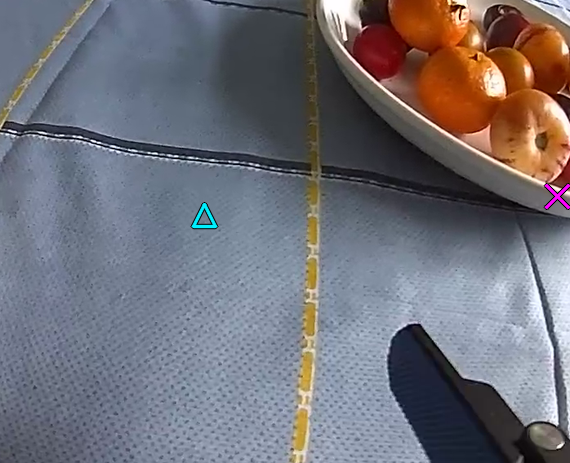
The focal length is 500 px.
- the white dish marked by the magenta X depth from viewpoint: 0.20 m
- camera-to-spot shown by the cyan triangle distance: 0.20 m
